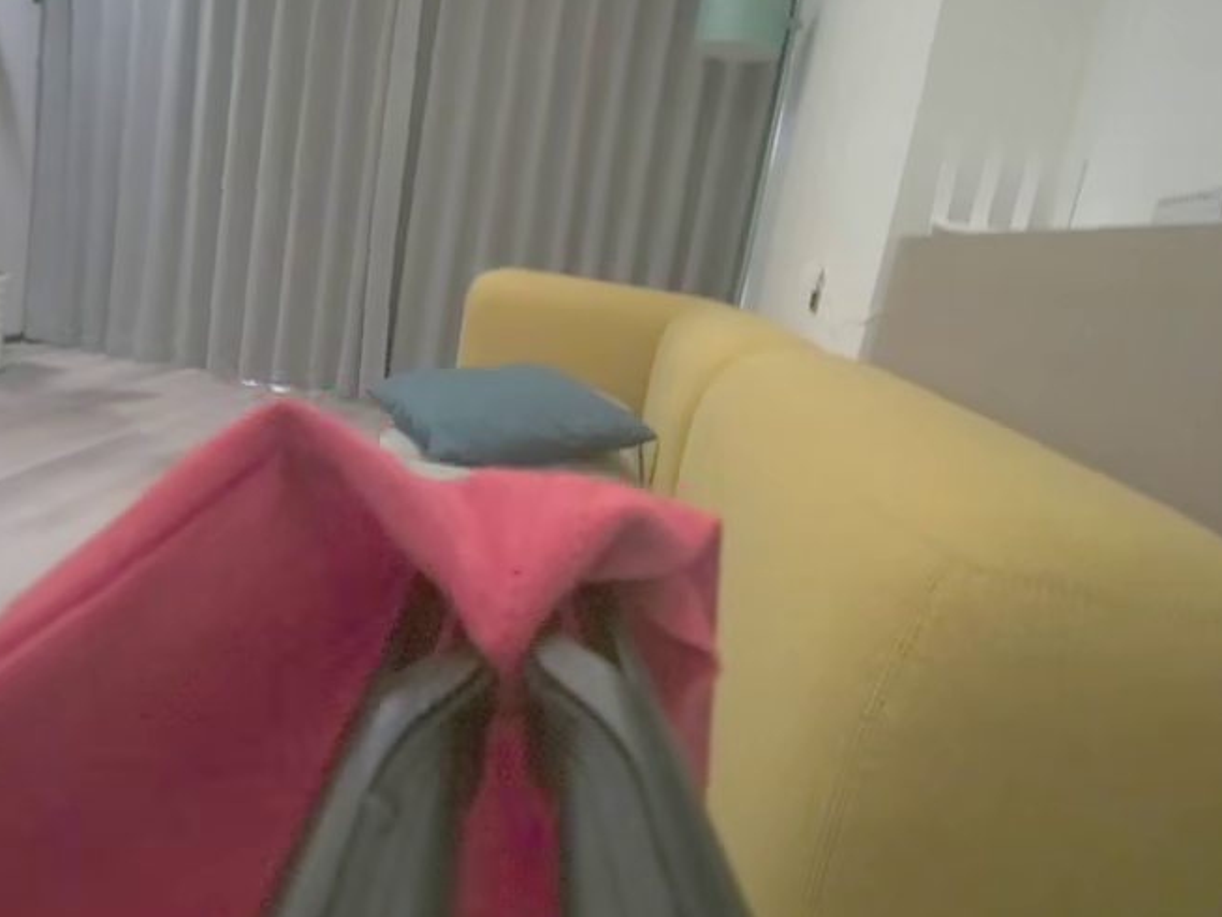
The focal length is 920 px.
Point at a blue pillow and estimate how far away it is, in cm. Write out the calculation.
Position in the image: (487, 418)
Opposite edges: (392, 415), (633, 415)
Apparent size = 633 - 392 = 241 px
True size ≈ 48.8 cm
Distance = focal length · true size / apparent size = 920 · 48.8 / 241 = 186.3 cm
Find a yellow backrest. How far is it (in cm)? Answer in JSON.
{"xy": [1035, 773], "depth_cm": 50.8}
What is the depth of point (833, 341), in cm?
202.5
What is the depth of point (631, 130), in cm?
360.3
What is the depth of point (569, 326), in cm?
289.1
